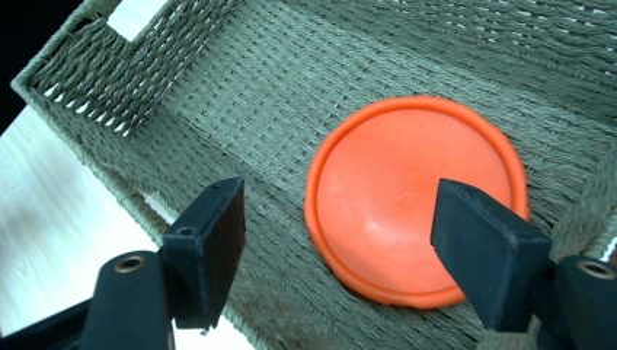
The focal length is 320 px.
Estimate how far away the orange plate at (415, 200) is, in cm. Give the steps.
Real size: about 14.7 cm
Edges: (344, 282), (477, 116)
Size in pixels = sqrt((477 - 344)^2 + (282 - 116)^2) = 213 px
Depth = focal length * real size / size in pixels = 320 * 14.7 / 213 = 22.1 cm
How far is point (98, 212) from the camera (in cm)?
34.8
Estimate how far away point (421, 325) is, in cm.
21.1
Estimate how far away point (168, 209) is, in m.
0.23
